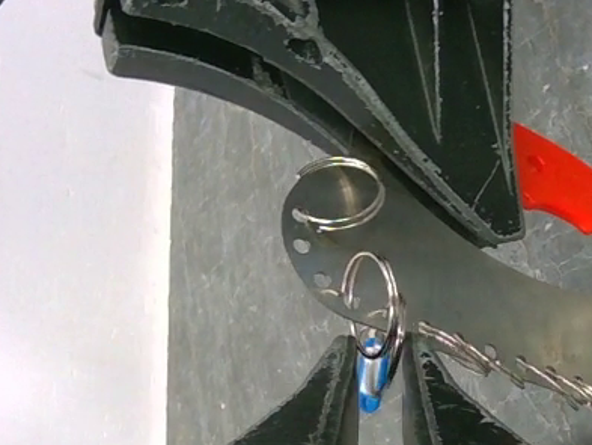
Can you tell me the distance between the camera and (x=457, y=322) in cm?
15.8

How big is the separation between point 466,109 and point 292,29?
0.184ft

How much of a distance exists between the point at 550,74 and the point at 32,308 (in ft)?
1.74

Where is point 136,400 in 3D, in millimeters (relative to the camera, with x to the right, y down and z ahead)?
(-162, 184, 690)

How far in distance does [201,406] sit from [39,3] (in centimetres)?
45.7

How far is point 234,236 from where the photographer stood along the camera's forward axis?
599 mm

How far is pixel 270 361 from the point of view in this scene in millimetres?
519

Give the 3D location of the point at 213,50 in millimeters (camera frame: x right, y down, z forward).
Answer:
(-21, -46, 182)

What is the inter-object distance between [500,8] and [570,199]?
0.07 metres

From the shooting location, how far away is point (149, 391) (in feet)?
2.29

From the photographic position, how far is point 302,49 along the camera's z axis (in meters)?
0.16

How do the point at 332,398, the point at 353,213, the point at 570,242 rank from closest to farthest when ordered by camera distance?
the point at 332,398
the point at 353,213
the point at 570,242

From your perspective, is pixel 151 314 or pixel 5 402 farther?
pixel 151 314

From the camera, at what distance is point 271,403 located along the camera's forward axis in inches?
19.98

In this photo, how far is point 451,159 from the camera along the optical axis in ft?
0.59

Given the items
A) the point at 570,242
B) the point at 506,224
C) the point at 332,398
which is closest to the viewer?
the point at 332,398

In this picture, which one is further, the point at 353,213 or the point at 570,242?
the point at 570,242

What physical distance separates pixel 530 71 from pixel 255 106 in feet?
0.66

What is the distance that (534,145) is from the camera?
20.2 cm

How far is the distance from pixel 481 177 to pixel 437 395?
9.7 cm

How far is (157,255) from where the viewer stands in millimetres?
735

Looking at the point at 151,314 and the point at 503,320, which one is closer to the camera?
the point at 503,320

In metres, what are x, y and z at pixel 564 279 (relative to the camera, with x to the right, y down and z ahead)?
(0.130, 0.028, 0.301)
